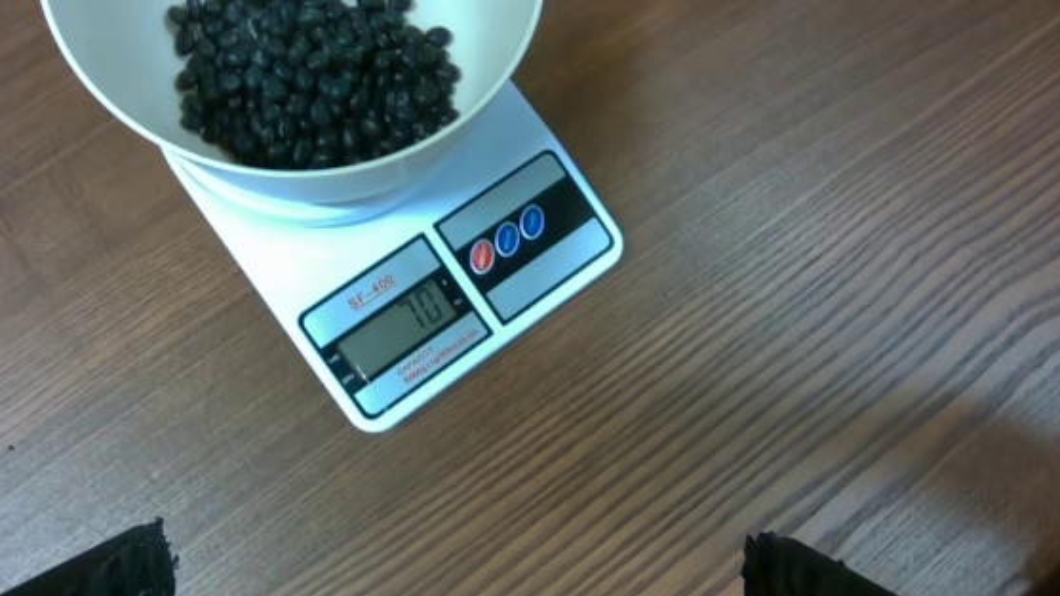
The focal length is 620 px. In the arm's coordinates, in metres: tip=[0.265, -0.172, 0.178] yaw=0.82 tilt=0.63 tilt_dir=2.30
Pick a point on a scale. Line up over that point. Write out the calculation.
Scale: pixel (406, 288)
Going straight down, the gripper lands at: (443, 489)
Gap right in the image: about -0.018 m
Gap up in the image: about 0.087 m
Image right, in the arm's axes = (cos(yaw), sin(yaw)) = (cos(0.82), sin(0.82)) = (0.682, 0.731)
Image up, in the arm's axes = (-sin(yaw), cos(yaw)) = (-0.731, 0.682)
Move = gap right * image right + gap up * image up = -0.018 * (0.682, 0.731) + 0.087 * (-0.731, 0.682) = (-0.076, 0.046) m
Target = tip + move = (0.265, -0.172) + (-0.076, 0.046) = (0.189, -0.126) m
Distance to move = sqrt((-0.076)^2 + 0.046^2) = 0.089 m
Lined up before moving (within 0.02 m)? 0.089 >= 0.02, so no
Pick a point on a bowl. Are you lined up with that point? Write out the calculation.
Bowl: pixel (111, 31)
Going straight down, the gripper lands at: (443, 489)
Gap right in the image: about -0.123 m
Gap up in the image: about 0.163 m
Image right, in the arm's axes = (cos(yaw), sin(yaw)) = (cos(0.82), sin(0.82)) = (0.682, 0.731)
Image up, in the arm's axes = (-sin(yaw), cos(yaw)) = (-0.731, 0.682)
Move = gap right * image right + gap up * image up = -0.123 * (0.682, 0.731) + 0.163 * (-0.731, 0.682) = (-0.203, 0.021) m
Target = tip + move = (0.265, -0.172) + (-0.203, 0.021) = (0.062, -0.151) m
Distance to move = sqrt((-0.203)^2 + 0.021^2) = 0.204 m
Lined up (within 0.02 m)? 0.204 >= 0.02, so no
